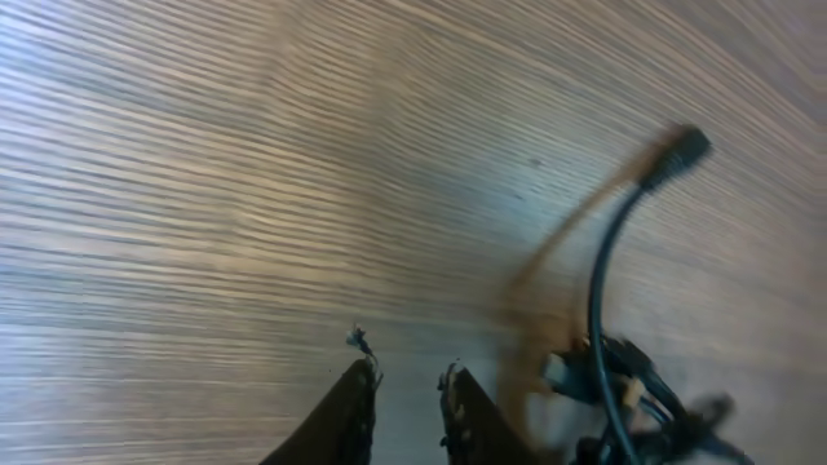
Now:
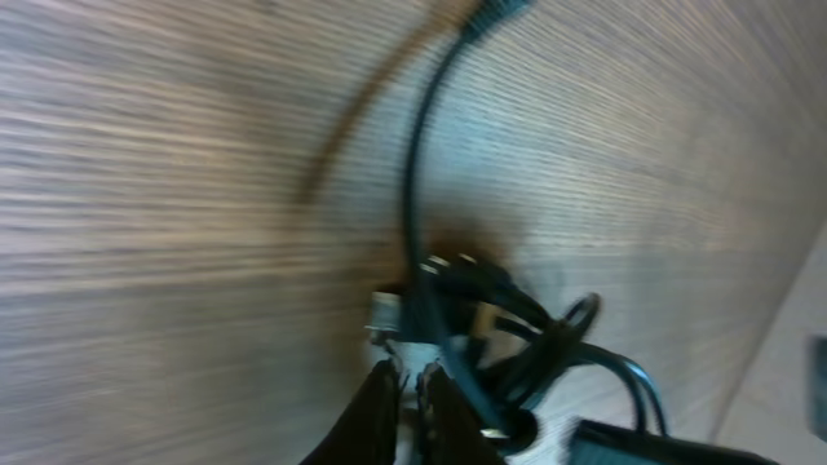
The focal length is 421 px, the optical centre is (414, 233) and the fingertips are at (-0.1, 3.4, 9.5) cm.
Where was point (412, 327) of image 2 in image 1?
[577, 386]
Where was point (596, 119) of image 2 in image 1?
[729, 244]
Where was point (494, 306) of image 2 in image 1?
[640, 386]
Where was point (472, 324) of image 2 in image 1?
[624, 396]
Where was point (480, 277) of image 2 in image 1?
[632, 358]
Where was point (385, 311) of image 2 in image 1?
[554, 369]
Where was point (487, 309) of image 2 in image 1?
[636, 387]
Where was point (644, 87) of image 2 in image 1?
[772, 220]
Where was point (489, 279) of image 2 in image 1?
[639, 362]
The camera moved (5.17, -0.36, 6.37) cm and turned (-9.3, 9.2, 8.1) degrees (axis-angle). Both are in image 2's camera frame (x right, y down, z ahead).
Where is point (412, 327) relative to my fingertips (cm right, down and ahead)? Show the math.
Same point in image 1: (577, 386)
Lens distortion: small
Corrected for the turn = (577, 386) rotated by (9.3, -9.2, -8.1) degrees = (512, 290)
Parallax in x = 512 - 412 = 100 px
Pixels from centre = 512 - 414 = 98 px
Depth = (focal length * move right - pixels from centre * move ahead) / parallax = (421 * 5.17 - 98 * 6.37) / 100 = (2176.57 - 624.26) / 100 = 1552.31 / 100 = 15.5 cm
Right of the camera = (x - centre x) * depth / focal length = (412 - 414) * 15.5 / 421 = -0.1 cm
Down from the camera = (y - centre y) * depth / focal length = (327 - 233) * 15.5 / 421 = 3.5 cm
From the fingertips = (right, down, depth) - fingertips = (-0.1, 3.5, 15.5) - (-0.1, 3.4, 9.5) = (0.0, 0.1, 6.0) cm
If I closed now, would that point be between the fingertips? no
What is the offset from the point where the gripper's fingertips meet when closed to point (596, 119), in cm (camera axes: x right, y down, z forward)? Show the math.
Same point in image 1: (729, 244)
Lens distortion: small, but the parallax is too slight for a reliable depth
Depth ~ 20.0 cm
Right of the camera = (x - centre x) * depth / focal length = (596 - 414) * 20.0 / 421 = 8.6 cm
Down from the camera = (y - centre y) * depth / focal length = (119 - 233) * 20.0 / 421 = -5.4 cm
From the fingertips = (right, down, depth) - fingertips = (8.6, -5.4, 20.0) - (-0.1, 3.4, 9.5) = (8.7, -8.8, 10.5) cm
If I closed now, would that point be between the fingertips? no
